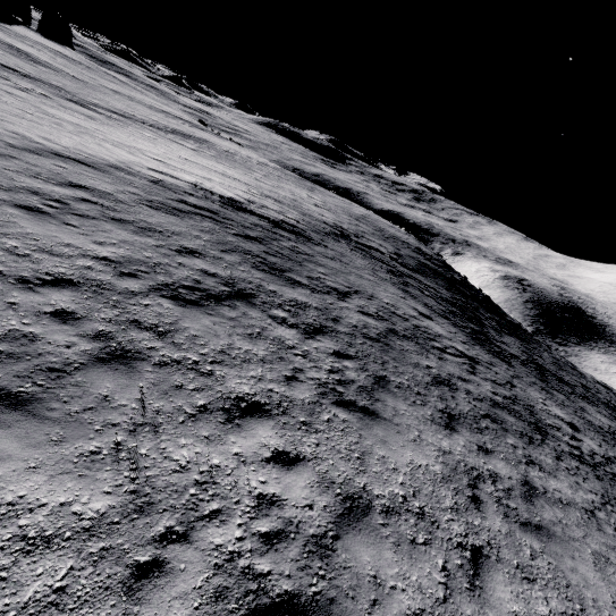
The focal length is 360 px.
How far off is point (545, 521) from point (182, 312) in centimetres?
861

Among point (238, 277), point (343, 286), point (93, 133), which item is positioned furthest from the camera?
point (93, 133)

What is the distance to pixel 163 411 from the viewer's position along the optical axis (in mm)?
5170

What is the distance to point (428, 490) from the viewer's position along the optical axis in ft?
20.8

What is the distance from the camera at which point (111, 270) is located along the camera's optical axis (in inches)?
299

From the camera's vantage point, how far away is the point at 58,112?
18.8 metres

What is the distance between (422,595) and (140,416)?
4260 millimetres

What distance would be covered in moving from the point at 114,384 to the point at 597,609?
8434 millimetres

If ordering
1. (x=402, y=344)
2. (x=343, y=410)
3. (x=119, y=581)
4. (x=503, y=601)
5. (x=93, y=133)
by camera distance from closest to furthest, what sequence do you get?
(x=119, y=581)
(x=503, y=601)
(x=343, y=410)
(x=402, y=344)
(x=93, y=133)

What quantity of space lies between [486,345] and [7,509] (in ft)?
68.5

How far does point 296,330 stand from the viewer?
9243 millimetres

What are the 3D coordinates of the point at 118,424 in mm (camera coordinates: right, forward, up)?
(-2397, 4673, -1478)

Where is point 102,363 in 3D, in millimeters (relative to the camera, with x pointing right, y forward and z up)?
(-3006, 5397, -811)

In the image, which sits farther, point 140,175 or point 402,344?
point 140,175

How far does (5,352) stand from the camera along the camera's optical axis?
4821 mm

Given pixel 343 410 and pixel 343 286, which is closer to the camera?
pixel 343 410

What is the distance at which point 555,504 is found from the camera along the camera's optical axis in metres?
8.36

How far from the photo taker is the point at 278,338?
8.43m

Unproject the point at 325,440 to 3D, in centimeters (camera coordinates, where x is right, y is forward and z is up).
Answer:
(29, 614, -223)

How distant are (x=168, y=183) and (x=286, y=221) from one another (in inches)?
243

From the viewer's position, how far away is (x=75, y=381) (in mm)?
4925

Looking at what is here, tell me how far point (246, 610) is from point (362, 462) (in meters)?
3.01

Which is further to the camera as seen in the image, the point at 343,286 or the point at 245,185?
the point at 245,185
